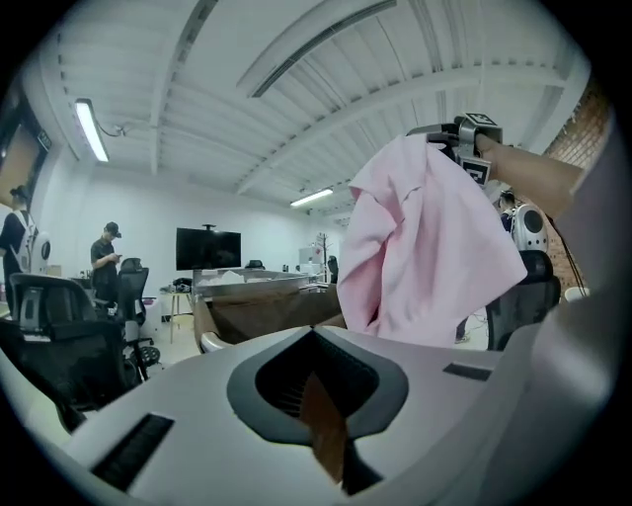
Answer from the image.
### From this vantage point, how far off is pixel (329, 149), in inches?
I'd say 88.1 inches.

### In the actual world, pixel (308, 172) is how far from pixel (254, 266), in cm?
Roughly 249.2 centimetres in a straight line.

